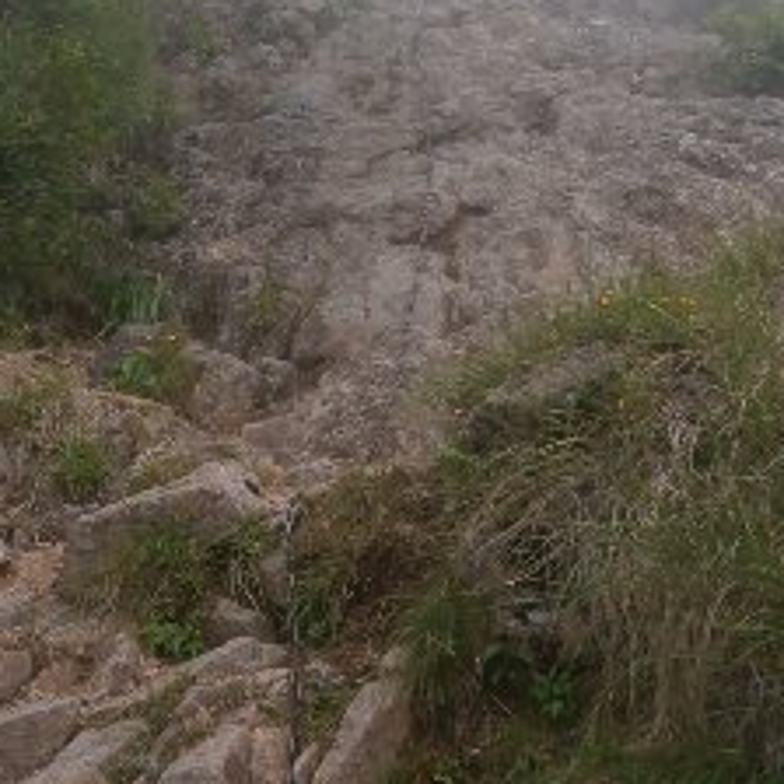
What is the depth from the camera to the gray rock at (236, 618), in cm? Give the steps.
Edges: (207, 626), (270, 626)
True size across the view: about 20.1 cm
Apparent size = 270 - 207 = 63 px
Focal length: about 1410 px
Depth = focal length * true size / apparent size = 1410 * 20.1 / 63 = 449.9 cm
